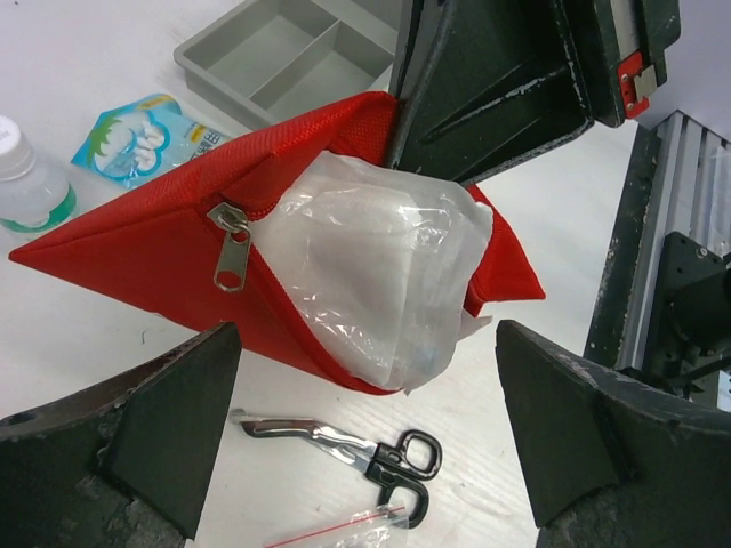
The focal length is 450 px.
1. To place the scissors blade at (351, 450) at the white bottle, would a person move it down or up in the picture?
up
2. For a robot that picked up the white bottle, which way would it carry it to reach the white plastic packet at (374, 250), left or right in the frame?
right
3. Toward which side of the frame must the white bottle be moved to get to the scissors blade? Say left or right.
right
